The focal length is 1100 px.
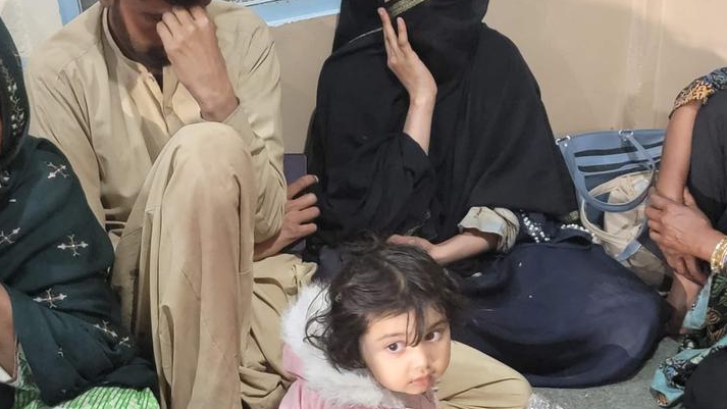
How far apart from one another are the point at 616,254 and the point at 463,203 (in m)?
0.46

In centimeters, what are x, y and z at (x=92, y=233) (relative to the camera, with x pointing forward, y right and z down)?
(218, -53, 6)

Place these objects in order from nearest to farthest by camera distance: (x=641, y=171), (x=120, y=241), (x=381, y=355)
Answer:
(x=381, y=355), (x=120, y=241), (x=641, y=171)

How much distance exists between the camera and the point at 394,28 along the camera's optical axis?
2634 millimetres

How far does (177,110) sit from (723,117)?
49.8 inches

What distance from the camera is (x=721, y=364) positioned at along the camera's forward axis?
2407mm

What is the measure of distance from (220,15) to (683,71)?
5.05 ft

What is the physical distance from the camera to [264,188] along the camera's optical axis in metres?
2.34

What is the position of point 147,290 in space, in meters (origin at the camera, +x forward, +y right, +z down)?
(2.26, -0.44, 0.17)

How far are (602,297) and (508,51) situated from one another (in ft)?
2.15

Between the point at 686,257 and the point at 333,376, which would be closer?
the point at 333,376

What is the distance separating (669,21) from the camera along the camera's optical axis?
11.1 feet

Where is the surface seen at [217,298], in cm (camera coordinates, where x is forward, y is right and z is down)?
(216, -28, 18)

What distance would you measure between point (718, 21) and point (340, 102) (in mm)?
1217

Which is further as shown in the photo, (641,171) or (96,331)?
(641,171)

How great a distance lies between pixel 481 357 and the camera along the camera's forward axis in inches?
94.0

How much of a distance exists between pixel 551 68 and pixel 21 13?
1.57 metres

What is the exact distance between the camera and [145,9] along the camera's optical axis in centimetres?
225

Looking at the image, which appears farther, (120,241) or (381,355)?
(120,241)

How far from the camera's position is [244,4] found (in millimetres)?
2885

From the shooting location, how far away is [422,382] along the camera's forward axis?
1880 mm

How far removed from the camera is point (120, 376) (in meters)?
2.15

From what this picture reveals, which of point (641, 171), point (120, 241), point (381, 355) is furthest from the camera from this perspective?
point (641, 171)
